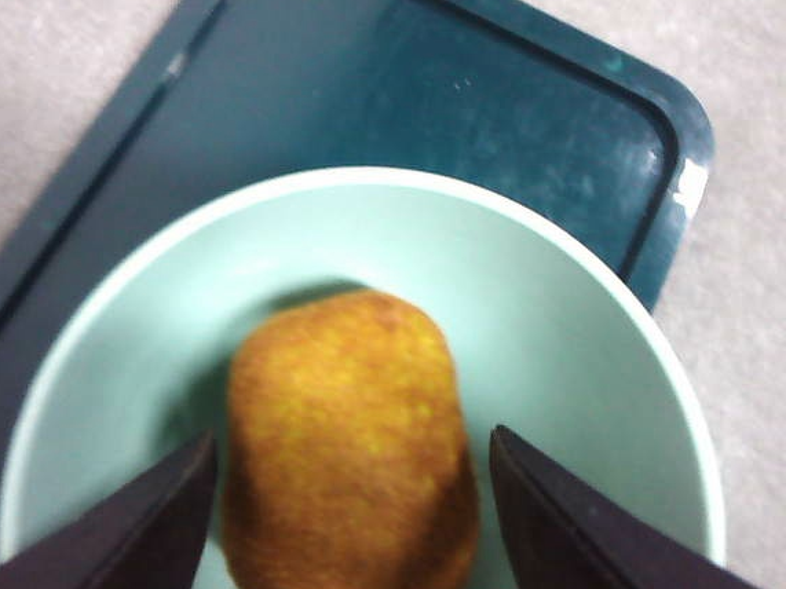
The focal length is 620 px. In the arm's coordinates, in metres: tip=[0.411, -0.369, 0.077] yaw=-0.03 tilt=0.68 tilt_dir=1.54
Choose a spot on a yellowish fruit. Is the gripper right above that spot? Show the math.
Yellowish fruit: at (348, 453)
Spot straight below the gripper: (360, 446)
Gap right in the image ~ -0.003 m
Gap up in the image ~ -0.002 m
Image right, in the arm's axes = (cos(yaw), sin(yaw)) = (cos(-0.03), sin(-0.03)) = (1.000, -0.030)
Image up, in the arm's axes = (-sin(yaw), cos(yaw)) = (0.030, 1.000)
Move = gap right * image right + gap up * image up = -0.003 * (1.000, -0.030) + (-0.002) * (0.030, 1.000) = (-0.003, -0.002) m
New position = tip + move = (0.411, -0.369) + (-0.003, -0.002) = (0.408, -0.371) m
Distance to move = sqrt((-0.003)**2 + (-0.002)**2) = 0.004 m
Lined up (within 0.02 m)? 0.004 < 0.02, so yes
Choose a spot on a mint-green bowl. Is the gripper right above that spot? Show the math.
Mint-green bowl: at (565, 322)
Spot straight below the gripper: (360, 446)
Gap right in the image ~ 0.043 m
Gap up in the image ~ 0.025 m
Image right, in the arm's axes = (cos(yaw), sin(yaw)) = (cos(-0.03), sin(-0.03)) = (1.000, -0.030)
Image up, in the arm's axes = (-sin(yaw), cos(yaw)) = (0.030, 1.000)
Move = gap right * image right + gap up * image up = 0.043 * (1.000, -0.030) + 0.025 * (0.030, 1.000) = (0.044, 0.024) m
New position = tip + move = (0.411, -0.369) + (0.044, 0.024) = (0.455, -0.345) m
Distance to move = sqrt(0.044**2 + 0.024**2) = 0.050 m
Lined up (within 0.02 m)? 0.050 >= 0.02, so no
